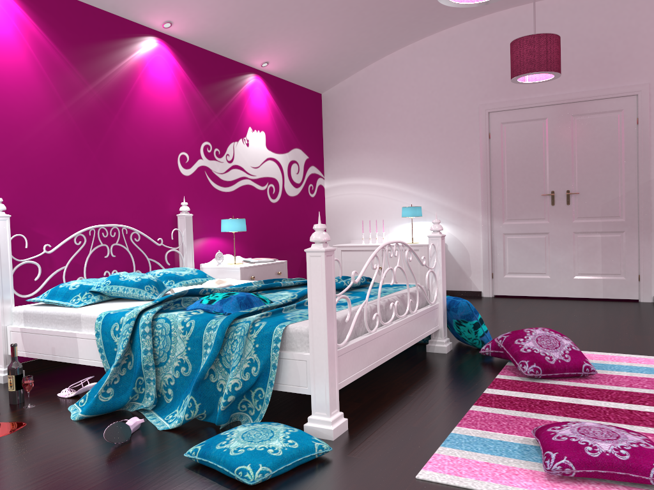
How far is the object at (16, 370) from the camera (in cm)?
293.6
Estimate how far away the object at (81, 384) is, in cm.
301.7
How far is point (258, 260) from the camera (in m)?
5.31
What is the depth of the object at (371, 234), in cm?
657.9
